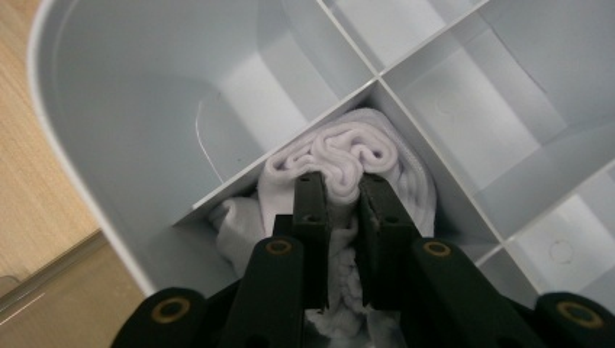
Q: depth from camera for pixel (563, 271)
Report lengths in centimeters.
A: Depth: 14.0 cm.
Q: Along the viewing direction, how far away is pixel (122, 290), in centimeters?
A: Looks like 14.7 cm.
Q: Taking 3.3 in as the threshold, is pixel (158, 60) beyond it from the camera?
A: Yes
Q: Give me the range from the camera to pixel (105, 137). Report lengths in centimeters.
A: That's 9.2 cm.
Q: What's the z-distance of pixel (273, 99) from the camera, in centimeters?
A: Looks like 15.1 cm.
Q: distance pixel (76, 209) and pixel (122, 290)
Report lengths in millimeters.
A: They're about 45 mm apart.
